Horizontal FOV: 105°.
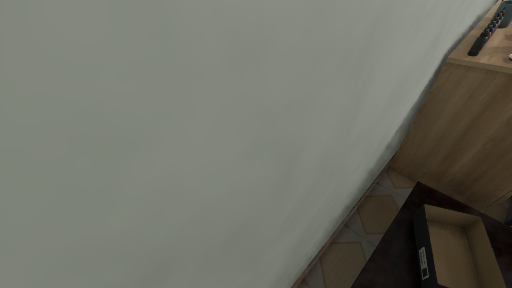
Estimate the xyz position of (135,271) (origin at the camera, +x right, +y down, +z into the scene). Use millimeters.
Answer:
(-112, 118, 186)

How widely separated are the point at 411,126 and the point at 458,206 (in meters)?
0.449

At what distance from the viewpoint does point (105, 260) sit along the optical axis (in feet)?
0.516

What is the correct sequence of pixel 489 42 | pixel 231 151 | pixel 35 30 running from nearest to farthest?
pixel 35 30 → pixel 231 151 → pixel 489 42

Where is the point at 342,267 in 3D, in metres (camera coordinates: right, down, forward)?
(0.456, 0.650, 1.053)

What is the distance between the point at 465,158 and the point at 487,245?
477 mm

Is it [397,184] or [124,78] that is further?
[397,184]

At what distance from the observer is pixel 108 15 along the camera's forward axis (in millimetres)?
94

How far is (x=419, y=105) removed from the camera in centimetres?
108.1

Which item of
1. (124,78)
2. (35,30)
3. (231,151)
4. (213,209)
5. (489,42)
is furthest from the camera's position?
(489,42)

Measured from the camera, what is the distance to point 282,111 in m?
0.228

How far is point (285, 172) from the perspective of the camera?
310mm

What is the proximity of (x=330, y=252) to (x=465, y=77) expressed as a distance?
1.047 meters

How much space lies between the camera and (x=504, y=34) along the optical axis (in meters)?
0.936

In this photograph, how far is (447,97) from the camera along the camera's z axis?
951 millimetres

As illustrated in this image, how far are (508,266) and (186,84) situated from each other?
1.311m

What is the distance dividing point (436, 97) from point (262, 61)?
1.208 meters

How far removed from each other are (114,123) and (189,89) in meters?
0.050

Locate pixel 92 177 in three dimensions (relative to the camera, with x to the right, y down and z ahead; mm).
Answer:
(-100, 21, 122)

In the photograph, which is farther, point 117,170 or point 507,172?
point 507,172

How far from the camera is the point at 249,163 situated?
0.758 ft

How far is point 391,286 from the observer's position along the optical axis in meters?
0.778

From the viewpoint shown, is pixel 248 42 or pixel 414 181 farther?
pixel 414 181
